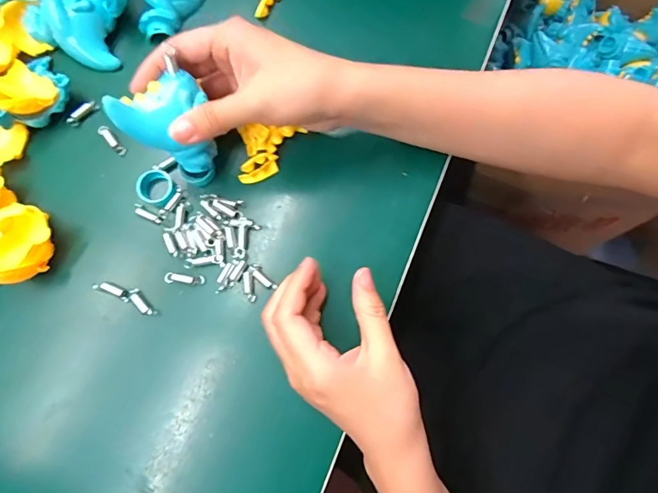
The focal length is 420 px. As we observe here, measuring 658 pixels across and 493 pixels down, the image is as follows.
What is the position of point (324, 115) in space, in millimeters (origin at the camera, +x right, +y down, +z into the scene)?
(-3, -84, 266)

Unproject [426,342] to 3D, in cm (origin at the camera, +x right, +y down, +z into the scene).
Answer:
(9.0, 8.9, 38.6)

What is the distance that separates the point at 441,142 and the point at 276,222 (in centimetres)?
13.6

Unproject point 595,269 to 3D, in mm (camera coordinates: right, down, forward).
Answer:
(286, 24, 449)

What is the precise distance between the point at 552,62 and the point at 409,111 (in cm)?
49.5

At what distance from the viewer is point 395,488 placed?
261 mm

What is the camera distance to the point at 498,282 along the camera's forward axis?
421 mm

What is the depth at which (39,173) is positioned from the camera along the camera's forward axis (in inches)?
13.05

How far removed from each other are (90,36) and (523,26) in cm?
67.5

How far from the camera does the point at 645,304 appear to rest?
410mm

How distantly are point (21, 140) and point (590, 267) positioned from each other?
54.7cm

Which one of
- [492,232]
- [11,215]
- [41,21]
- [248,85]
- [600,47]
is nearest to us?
[248,85]

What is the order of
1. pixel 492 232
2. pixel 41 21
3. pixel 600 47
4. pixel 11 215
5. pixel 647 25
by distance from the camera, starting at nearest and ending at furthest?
pixel 11 215 → pixel 41 21 → pixel 492 232 → pixel 600 47 → pixel 647 25

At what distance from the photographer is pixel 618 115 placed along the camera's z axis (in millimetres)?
280

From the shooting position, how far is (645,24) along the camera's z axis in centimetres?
72.3

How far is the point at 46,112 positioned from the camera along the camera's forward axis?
321 mm

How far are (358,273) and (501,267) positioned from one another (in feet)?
0.76

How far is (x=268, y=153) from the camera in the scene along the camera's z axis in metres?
0.33

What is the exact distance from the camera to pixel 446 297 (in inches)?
16.16

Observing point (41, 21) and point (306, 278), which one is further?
point (41, 21)

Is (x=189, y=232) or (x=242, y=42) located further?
(x=189, y=232)

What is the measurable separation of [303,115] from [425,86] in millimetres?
82
